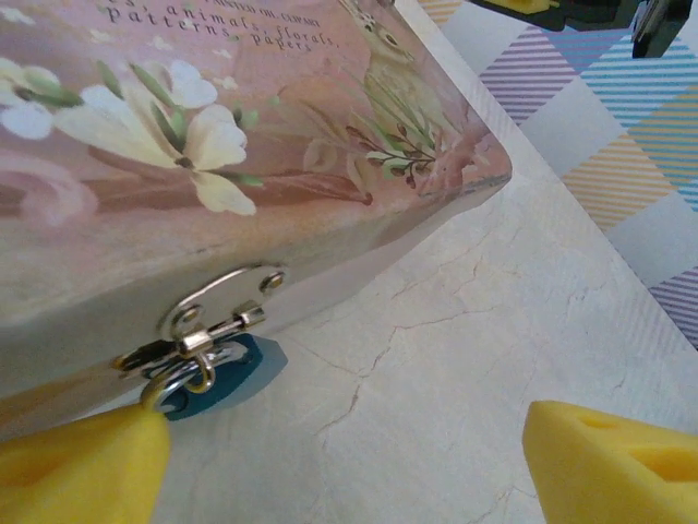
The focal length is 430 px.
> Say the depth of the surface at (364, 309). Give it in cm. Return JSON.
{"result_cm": 19.1}
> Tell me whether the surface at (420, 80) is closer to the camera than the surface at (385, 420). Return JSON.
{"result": true}
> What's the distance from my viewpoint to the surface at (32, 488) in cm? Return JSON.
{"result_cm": 5.9}
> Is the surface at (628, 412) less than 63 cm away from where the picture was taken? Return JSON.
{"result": true}
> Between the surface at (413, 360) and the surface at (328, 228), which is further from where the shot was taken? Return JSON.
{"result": "surface at (413, 360)"}
